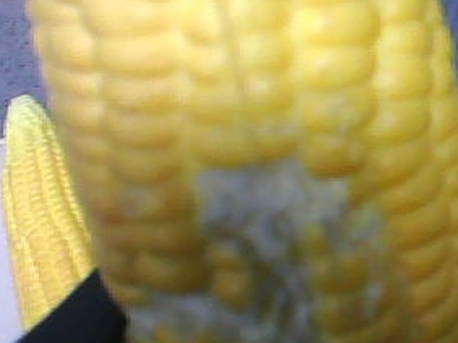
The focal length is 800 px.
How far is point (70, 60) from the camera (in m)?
0.079
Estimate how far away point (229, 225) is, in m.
0.081
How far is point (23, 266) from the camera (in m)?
0.344
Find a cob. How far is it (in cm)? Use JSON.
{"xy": [241, 41], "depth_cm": 7.7}
